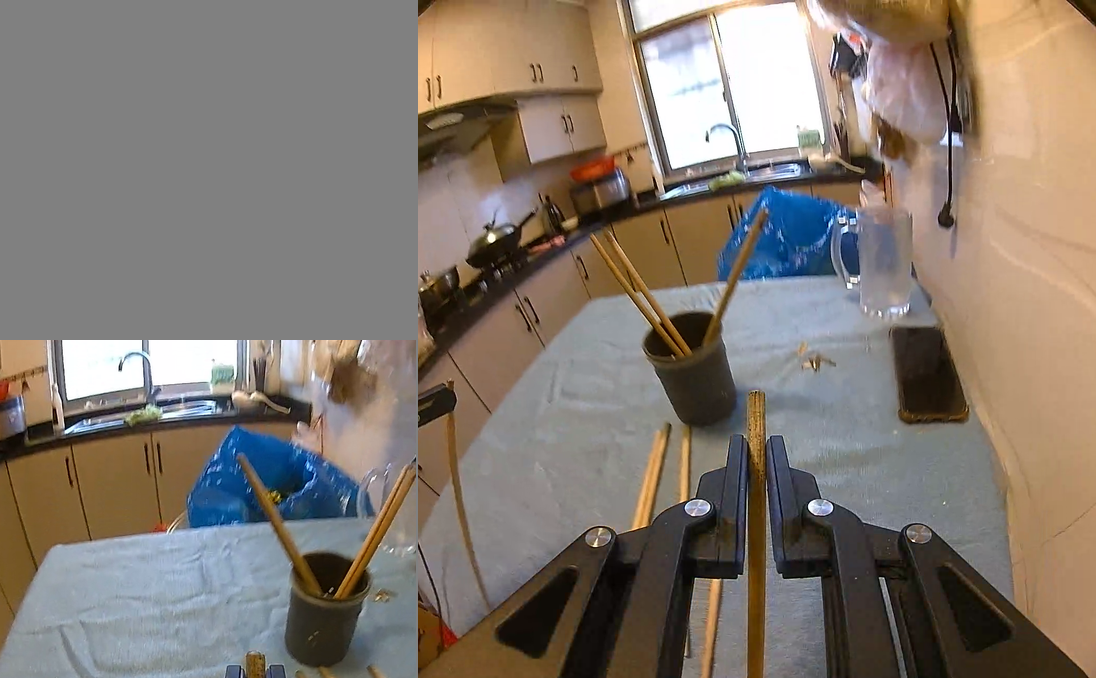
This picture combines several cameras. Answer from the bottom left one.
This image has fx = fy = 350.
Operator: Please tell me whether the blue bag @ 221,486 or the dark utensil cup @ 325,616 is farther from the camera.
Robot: The blue bag.
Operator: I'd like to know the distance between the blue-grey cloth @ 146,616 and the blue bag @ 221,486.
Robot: Approx. 48.1 centimetres.
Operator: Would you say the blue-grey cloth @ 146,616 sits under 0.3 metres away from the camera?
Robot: No.
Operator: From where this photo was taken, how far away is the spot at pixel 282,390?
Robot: Approx. 185.6 centimetres.
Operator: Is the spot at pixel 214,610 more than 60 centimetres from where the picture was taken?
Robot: No.
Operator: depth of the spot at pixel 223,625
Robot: Approx. 39.3 centimetres.
